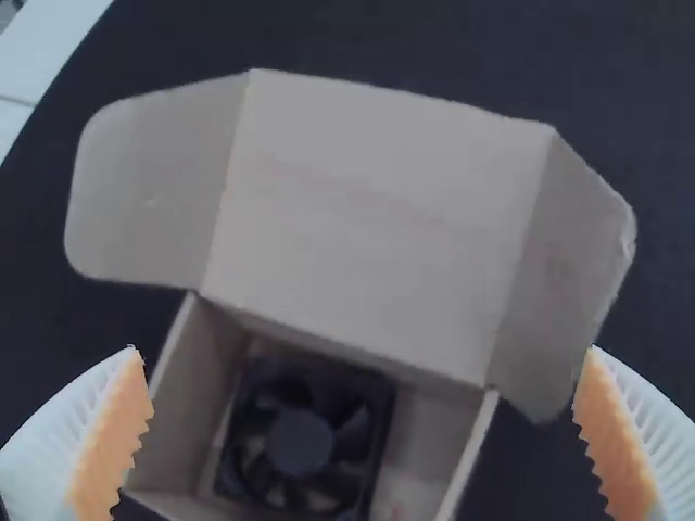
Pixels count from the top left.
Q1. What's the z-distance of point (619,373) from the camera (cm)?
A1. It's roughly 11.4cm from the lens.

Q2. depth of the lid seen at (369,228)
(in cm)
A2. About 28.3cm.

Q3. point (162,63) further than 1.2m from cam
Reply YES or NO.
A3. NO

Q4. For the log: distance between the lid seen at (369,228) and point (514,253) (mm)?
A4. Around 69mm, point to point.

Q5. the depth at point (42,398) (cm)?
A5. Around 42.9cm.

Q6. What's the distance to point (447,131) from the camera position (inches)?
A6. Roughly 10.5in from the viewpoint.

